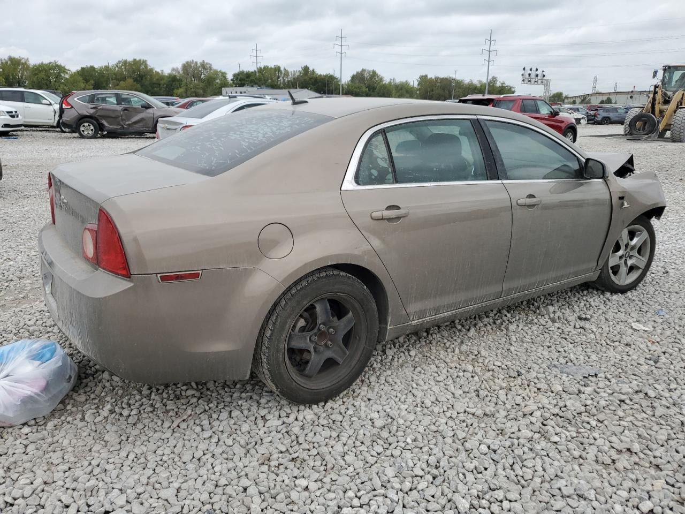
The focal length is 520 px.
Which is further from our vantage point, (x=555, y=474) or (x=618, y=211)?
(x=618, y=211)

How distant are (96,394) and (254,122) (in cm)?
180

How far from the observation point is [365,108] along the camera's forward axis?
9.95 ft

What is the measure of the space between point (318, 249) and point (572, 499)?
5.13 feet

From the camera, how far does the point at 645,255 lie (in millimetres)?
4547

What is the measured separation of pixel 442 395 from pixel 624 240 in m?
2.43

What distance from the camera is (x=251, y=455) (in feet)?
8.14

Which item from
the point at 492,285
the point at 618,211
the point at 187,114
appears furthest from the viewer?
the point at 187,114

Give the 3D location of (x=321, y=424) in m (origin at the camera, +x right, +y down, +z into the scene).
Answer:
(-0.11, 0.87, 2.71)

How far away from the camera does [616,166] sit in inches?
175

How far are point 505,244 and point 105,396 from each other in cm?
252

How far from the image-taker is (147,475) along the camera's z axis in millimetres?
2311

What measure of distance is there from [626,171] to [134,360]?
4338 millimetres

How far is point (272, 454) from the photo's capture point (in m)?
2.49

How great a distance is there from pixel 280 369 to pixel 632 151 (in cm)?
1661

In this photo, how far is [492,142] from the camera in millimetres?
3398

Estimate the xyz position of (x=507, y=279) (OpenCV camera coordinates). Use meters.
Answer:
(1.09, 0.15, 3.47)

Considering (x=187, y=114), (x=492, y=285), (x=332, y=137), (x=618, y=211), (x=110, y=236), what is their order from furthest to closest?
(x=187, y=114), (x=618, y=211), (x=492, y=285), (x=332, y=137), (x=110, y=236)

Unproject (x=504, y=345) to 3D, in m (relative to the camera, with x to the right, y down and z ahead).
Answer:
(1.12, 0.60, 3.61)

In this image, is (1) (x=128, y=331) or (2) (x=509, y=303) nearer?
(1) (x=128, y=331)

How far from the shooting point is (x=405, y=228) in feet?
9.38

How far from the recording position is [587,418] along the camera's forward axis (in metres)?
2.79

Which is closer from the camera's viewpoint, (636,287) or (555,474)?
(555,474)
